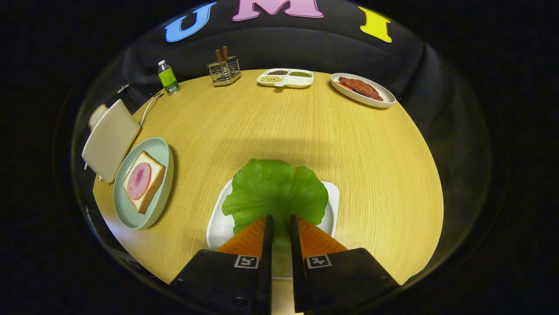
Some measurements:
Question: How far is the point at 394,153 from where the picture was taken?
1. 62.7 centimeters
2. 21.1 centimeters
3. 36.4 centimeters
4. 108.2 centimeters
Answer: 2.

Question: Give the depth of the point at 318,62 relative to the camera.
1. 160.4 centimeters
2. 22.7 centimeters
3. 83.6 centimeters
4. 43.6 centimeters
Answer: 4.

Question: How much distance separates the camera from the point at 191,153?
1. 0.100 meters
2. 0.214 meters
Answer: 2.

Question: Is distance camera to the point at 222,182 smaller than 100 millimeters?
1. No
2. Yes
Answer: 1.

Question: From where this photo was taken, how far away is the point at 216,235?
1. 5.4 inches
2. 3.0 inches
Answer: 1.

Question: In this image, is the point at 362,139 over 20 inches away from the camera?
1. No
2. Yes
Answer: 1.

